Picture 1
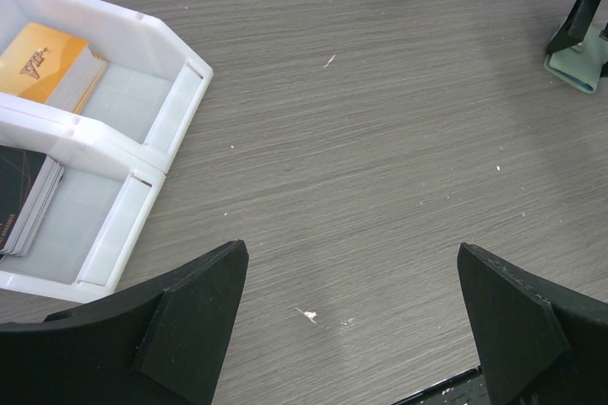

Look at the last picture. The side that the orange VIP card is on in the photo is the left.
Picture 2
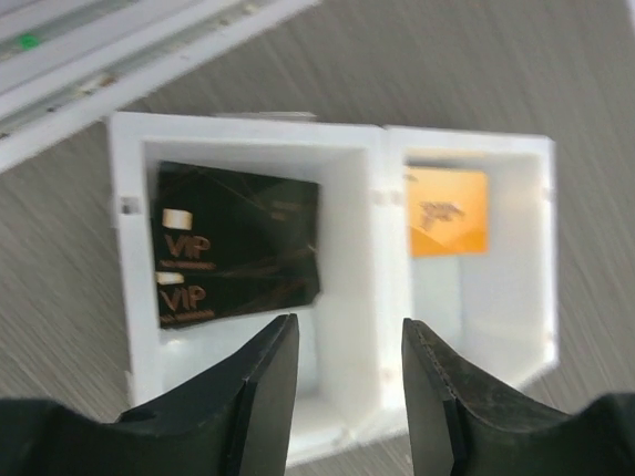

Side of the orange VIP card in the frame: right.
